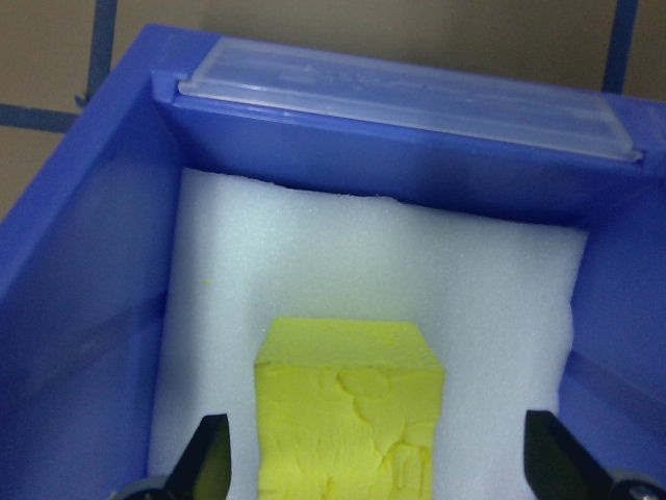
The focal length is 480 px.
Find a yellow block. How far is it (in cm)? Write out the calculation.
Location: (350, 406)
Opposite edges: (257, 408), (440, 408)
Size in pixels = 440 − 257 = 183 px
Actual size ≈ 5.5 cm
Depth = focal length × actual size / size in pixels = 480 × 5.5 / 183 = 14.4 cm
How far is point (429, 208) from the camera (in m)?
0.202
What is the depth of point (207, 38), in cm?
18.4
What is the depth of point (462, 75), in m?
0.192
